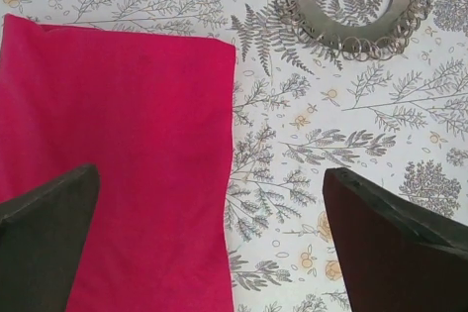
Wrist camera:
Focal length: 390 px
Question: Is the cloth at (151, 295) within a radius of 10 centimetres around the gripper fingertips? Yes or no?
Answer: No.

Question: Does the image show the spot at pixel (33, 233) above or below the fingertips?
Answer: Below.

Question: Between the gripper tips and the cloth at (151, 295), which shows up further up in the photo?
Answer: The gripper tips.

